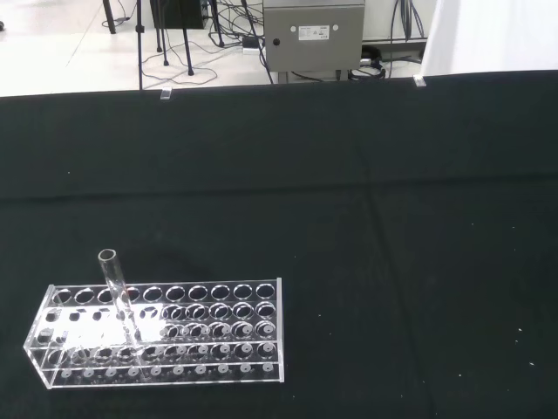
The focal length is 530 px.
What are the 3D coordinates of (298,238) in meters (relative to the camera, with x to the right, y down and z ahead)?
(0.023, 0.039, 0.726)

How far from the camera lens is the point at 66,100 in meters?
1.031

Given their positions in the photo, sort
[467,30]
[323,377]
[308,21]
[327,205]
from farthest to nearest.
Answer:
[308,21] > [467,30] > [327,205] > [323,377]

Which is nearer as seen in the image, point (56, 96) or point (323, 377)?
point (323, 377)

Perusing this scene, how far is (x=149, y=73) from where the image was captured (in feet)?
8.853

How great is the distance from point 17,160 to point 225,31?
2286mm

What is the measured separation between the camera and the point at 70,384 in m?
0.563

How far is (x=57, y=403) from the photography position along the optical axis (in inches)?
21.57

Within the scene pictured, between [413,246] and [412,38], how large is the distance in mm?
2160

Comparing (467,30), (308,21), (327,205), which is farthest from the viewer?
(308,21)

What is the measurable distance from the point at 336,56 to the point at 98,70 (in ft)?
4.130

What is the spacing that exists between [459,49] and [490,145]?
92.8 cm

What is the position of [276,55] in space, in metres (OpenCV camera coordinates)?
(-0.020, -0.643, 2.213)

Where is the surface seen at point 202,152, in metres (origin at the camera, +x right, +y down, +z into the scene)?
(-0.132, -0.097, 0.889)

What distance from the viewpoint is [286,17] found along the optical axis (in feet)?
6.934

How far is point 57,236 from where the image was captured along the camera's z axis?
0.740 meters

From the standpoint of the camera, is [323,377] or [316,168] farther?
[316,168]

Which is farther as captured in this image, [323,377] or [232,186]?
[232,186]

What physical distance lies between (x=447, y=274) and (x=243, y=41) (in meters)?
2.453

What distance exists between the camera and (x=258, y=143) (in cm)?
90.6

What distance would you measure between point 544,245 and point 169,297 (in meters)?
0.486

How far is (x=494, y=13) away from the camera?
147.9cm

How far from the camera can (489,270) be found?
0.676 metres
